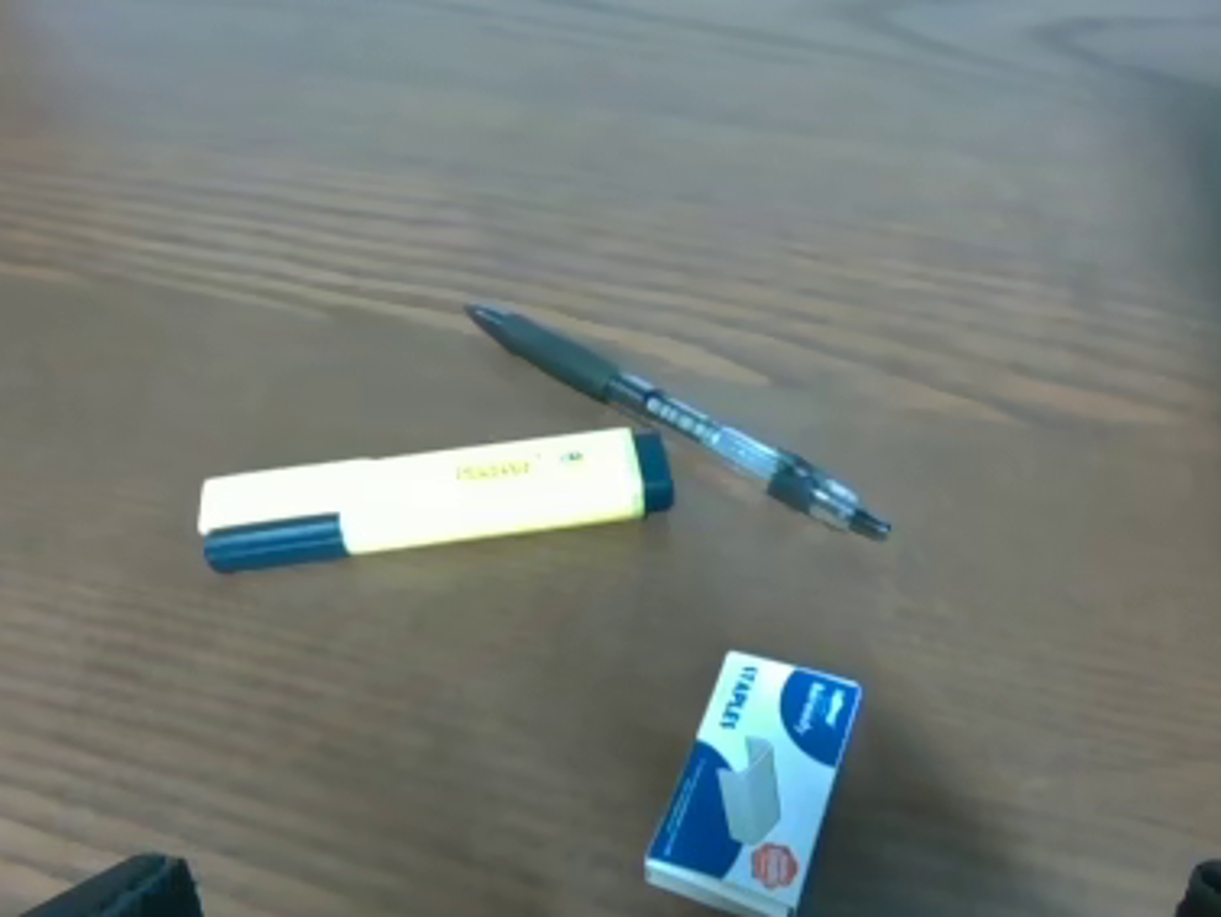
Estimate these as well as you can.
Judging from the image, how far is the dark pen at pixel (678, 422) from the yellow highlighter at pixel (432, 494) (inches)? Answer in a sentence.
The straight-line distance between the dark pen at pixel (678, 422) and the yellow highlighter at pixel (432, 494) is 2.8 in.
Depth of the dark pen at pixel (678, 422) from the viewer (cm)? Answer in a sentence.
The dark pen at pixel (678, 422) is at a depth of 29.3 cm.
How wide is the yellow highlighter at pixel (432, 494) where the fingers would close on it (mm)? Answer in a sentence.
The estimated width of the yellow highlighter at pixel (432, 494) is 23 mm.
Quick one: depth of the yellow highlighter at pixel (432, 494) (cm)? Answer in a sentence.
The yellow highlighter at pixel (432, 494) lies at roughly 26.2 cm from the camera.
